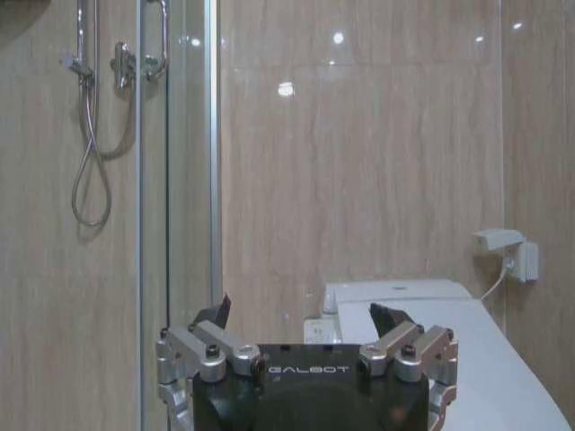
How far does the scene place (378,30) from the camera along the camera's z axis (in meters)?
1.114

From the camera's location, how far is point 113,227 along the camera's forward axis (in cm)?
93.8

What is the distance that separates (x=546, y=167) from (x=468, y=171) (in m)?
0.218

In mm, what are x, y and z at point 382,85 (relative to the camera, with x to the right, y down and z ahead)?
(342, -378, 1101)

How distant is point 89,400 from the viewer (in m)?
0.934

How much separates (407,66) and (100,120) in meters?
1.091

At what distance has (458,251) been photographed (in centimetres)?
106.0

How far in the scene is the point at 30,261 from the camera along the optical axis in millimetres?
956

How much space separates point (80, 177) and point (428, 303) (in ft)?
3.556

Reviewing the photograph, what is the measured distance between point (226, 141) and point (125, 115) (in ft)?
1.099

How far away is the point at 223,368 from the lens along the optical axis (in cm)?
11.6

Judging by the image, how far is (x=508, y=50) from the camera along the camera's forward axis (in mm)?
1080

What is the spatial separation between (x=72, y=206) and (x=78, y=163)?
0.353ft

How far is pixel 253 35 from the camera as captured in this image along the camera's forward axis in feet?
3.683

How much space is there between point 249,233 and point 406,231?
575mm

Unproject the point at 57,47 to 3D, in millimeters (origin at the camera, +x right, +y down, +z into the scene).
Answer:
(-782, -431, 972)

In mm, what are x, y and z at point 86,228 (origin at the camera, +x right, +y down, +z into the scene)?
(-663, 22, 942)

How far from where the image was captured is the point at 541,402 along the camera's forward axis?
1.719ft
